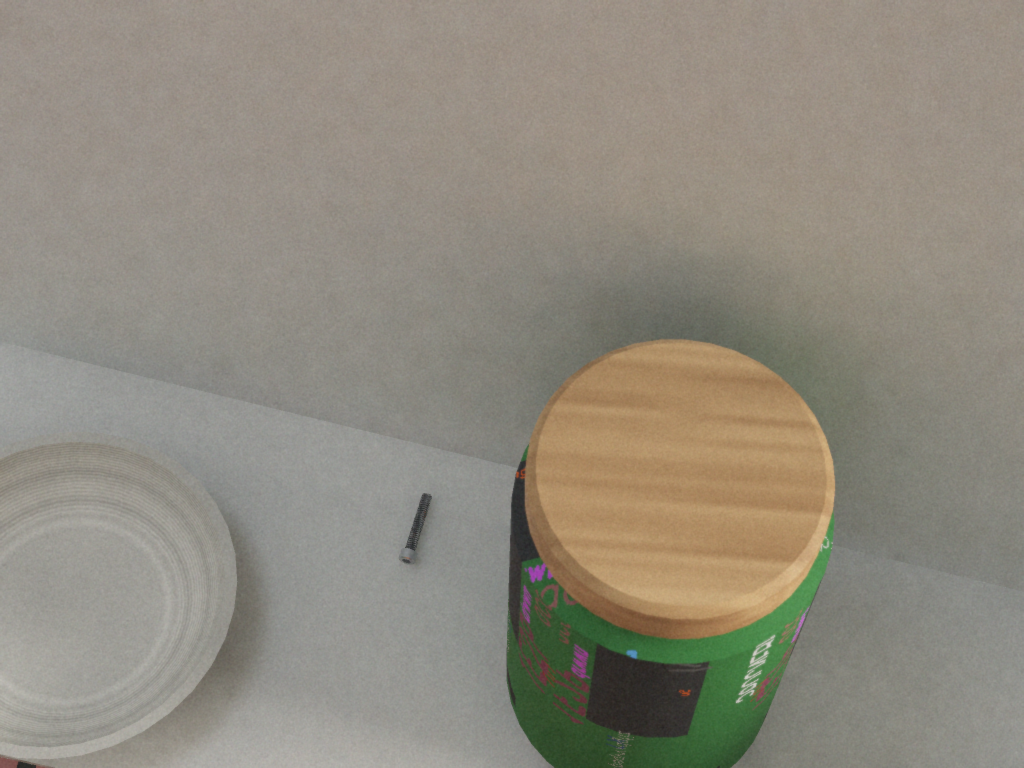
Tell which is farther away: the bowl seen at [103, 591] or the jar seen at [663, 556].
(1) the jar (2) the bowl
(2)
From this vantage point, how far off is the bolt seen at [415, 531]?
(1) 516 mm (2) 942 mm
(1)
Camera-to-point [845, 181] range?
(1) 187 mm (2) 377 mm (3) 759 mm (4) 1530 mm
(2)
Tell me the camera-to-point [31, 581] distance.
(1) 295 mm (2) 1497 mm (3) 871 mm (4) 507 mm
(4)
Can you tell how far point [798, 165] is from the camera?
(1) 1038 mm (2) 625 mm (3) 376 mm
(3)
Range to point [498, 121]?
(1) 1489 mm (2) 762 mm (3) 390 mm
(3)
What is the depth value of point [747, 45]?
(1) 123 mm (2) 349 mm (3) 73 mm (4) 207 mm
(2)
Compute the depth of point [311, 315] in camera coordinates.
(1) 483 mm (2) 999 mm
(1)
